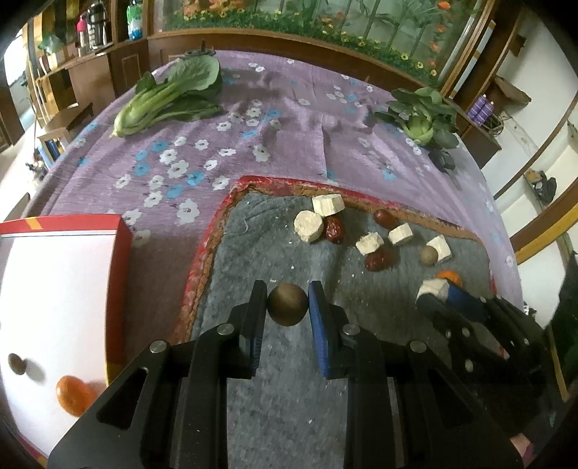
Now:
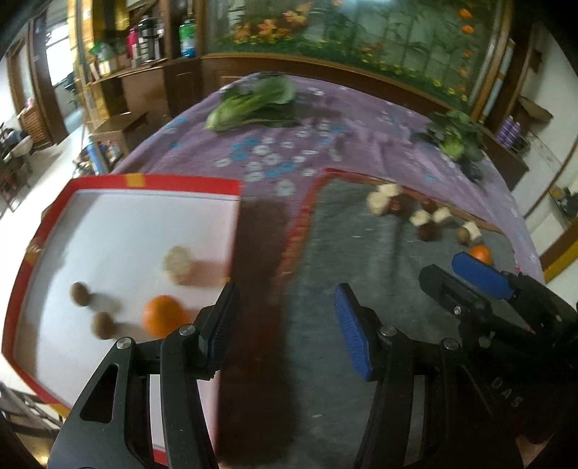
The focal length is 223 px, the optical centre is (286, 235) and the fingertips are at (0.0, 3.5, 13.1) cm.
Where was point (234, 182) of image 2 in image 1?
[116, 216]
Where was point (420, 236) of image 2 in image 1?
[368, 266]
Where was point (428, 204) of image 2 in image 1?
[382, 216]
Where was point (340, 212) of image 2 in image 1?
[252, 246]
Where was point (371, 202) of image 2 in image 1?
[298, 226]
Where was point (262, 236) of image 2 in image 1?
[154, 290]
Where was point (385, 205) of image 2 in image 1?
[318, 230]
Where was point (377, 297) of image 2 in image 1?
[296, 366]
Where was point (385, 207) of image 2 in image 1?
[318, 232]
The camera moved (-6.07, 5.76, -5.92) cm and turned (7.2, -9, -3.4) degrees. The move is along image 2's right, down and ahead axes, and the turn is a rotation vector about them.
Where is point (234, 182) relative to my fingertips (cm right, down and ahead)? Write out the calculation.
In image 1: (116, 216)
Lens distortion: too large to triangulate
Depth ~ 22.9 cm
Right of the camera ~ -5.5 cm
Down from the camera ~ -5.7 cm
From the fingertips = (right, down, depth) - fingertips = (-5.5, -5.7, 22.9) - (0.0, 3.5, 13.1) = (-5.5, -9.2, 9.8) cm
Between the fingers? no
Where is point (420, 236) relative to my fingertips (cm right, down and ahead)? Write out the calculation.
In image 1: (368, 266)
Lens distortion: noticeable, but triangulation still works here
Corrected for the turn = (368, 266) rotated by (-7.2, 9, 3.4) degrees = (411, 305)
Disparity in y = 305 - 236 = 69 px
Pixels from centre = 305 - 235 = 70 px
Depth = (focal length * move down - pixels from centre * move ahead) / disparity = (223 * 5.76 - 70 * (-5.92)) / 69 = (1284.48 - (-414.4)) / 69 = 1698.88 / 69 = 24.6 cm
Right of the camera ~ 17.1 cm
Down from the camera ~ 0.1 cm
From the fingertips = (right, down, depth) - fingertips = (17.1, 0.1, 24.6) - (0.0, 3.5, 13.1) = (17.1, -3.4, 11.5) cm
Between the fingers? no
